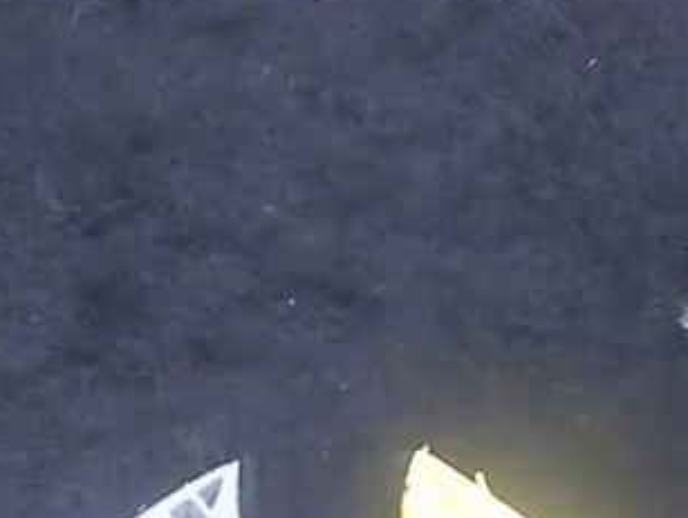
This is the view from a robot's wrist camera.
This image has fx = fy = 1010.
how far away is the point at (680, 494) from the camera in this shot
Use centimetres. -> About 21.4 centimetres.
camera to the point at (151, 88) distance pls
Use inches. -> About 8.2 inches.
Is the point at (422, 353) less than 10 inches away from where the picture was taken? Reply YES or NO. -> YES.
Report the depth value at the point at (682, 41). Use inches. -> About 10.6 inches.
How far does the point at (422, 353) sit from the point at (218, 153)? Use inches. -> About 2.3 inches.
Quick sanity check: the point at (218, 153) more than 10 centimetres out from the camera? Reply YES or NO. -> YES.
